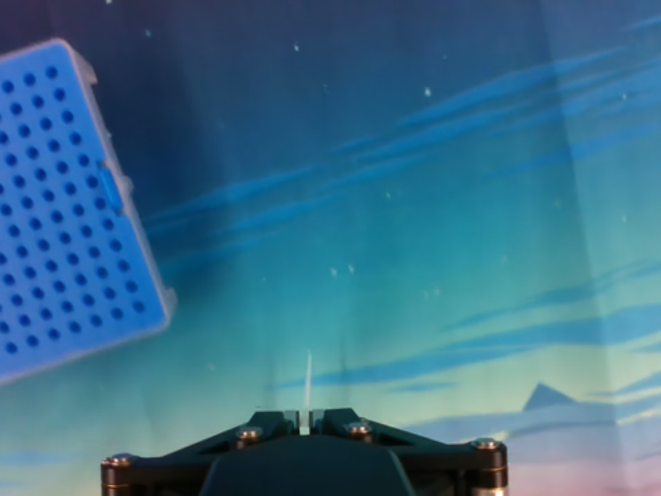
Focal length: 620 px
From where the picture was taken, point <369, 122> is about 292 millimetres away.
The z-distance from the camera to point <102, 428> is 292 millimetres.
Measured point to point, point <255, 366> and point <102, 428> are 78 millimetres apart.
Measured from the camera, point <255, 366> is 297 millimetres away.
The z-distance from the camera to point <302, 24> is 285 millimetres.
distance from point <71, 156> to point <369, 122> is roughly 131 millimetres
Looking through the camera, point <71, 156> is about 246 millimetres away.
The distance from the camera to point <527, 459> is 313 millimetres.
